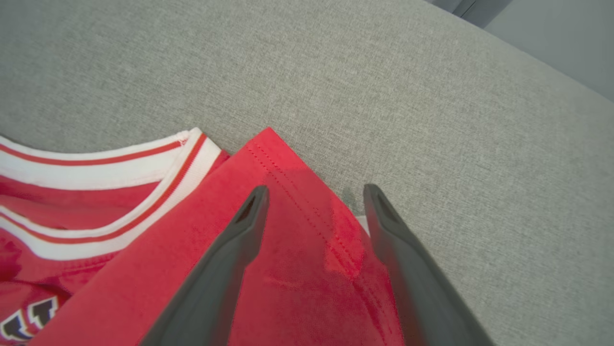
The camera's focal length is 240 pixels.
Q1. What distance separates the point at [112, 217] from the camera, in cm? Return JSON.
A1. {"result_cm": 12.9}

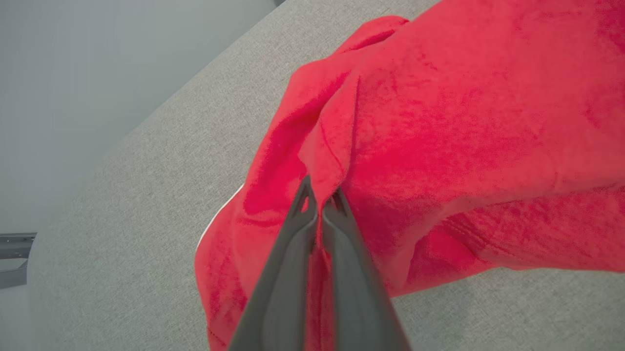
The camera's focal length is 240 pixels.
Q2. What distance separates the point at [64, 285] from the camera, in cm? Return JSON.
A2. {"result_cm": 28.2}

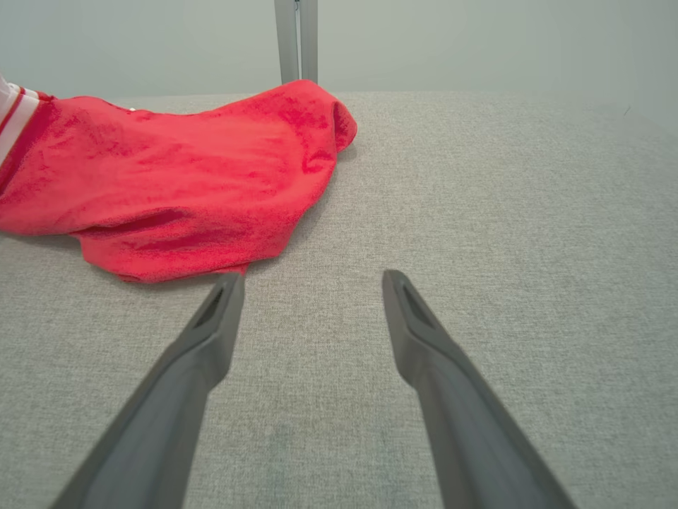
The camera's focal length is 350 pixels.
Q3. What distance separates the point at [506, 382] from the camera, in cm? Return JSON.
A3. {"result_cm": 19.1}

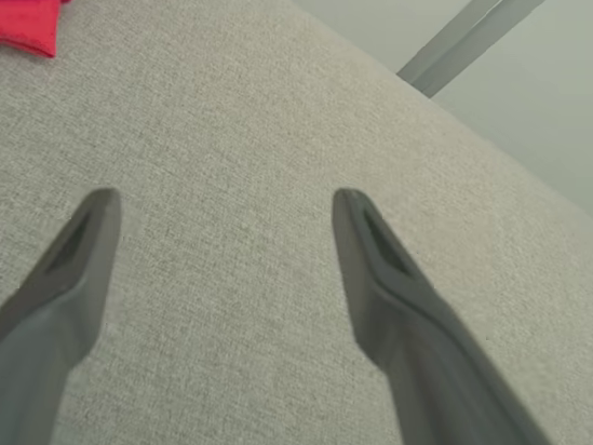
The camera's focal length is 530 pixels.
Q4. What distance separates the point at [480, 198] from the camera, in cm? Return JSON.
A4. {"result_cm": 42.2}

